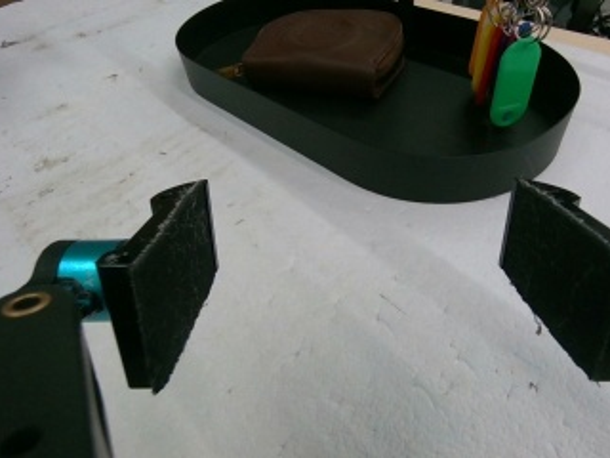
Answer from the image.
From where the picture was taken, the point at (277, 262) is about 0.193 meters away.
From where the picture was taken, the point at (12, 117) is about 0.322 meters away.
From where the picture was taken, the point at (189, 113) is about 0.295 meters away.
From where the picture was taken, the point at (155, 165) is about 0.257 meters away.
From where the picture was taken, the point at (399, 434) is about 0.135 meters away.
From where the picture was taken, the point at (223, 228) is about 0.213 meters away.
